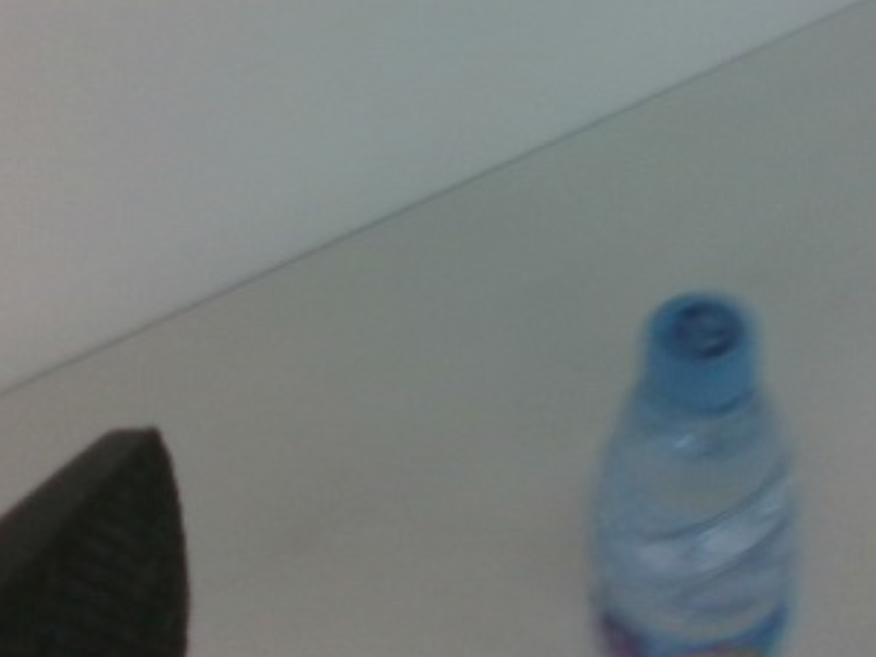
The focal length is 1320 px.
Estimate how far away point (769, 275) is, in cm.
59.7
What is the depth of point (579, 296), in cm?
59.7
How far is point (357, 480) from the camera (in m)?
0.529
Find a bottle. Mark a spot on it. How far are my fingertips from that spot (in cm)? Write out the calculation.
Where the fingertips would meet: at (595, 512), depth ≈ 11.9 cm
Bottle: at (693, 494), depth ≈ 36.6 cm
Forward = object depth - fingertip depth = 36.6 - 11.9 = 24.7 cm
Right of the fingertips ≈ 3.5 cm
Down from the fingertips ≈ 5.9 cm
Distance = √(forward² + right² + down²) = √(24.7² + 3.5² + 5.9²) = 25.6 cm
